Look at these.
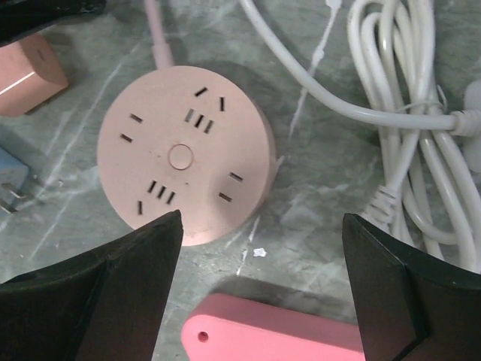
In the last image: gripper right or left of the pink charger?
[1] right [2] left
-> [1] right
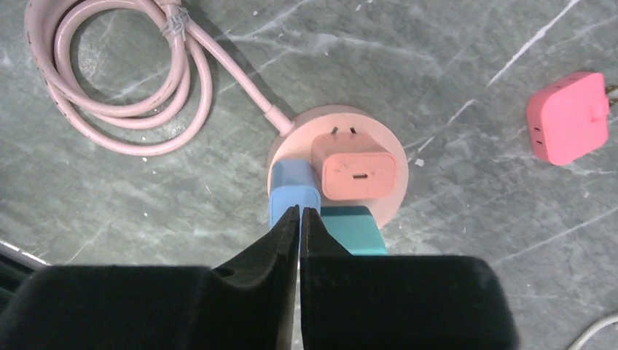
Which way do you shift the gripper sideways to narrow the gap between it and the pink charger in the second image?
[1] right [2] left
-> [1] right
